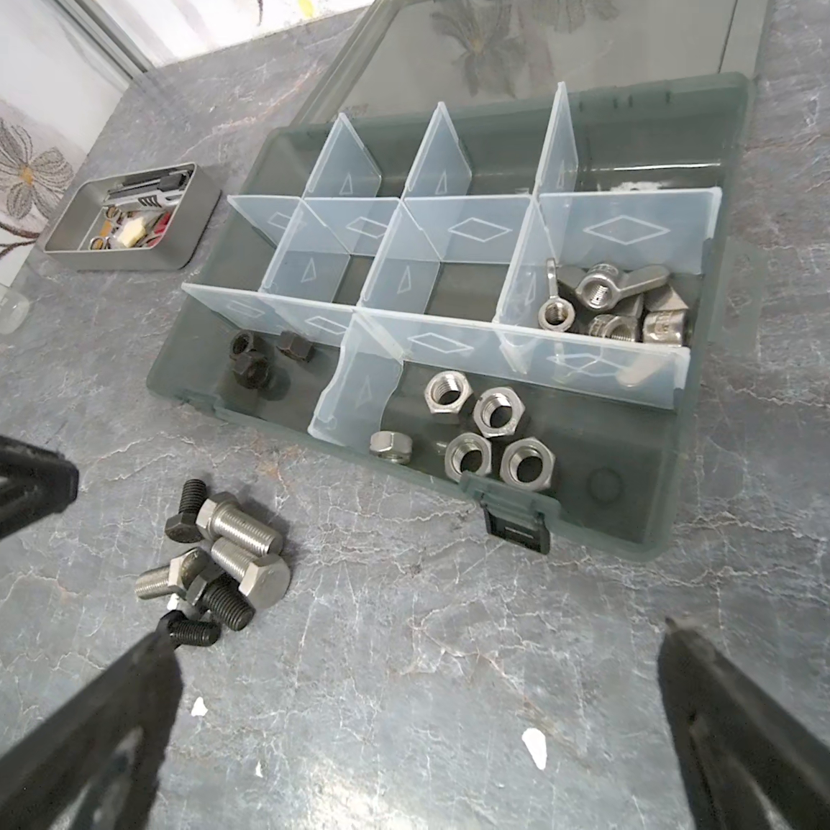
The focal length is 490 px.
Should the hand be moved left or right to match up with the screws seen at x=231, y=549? Left
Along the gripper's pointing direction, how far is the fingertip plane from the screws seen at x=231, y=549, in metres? 0.145 m
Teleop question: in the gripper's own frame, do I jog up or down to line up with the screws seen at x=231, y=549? Down
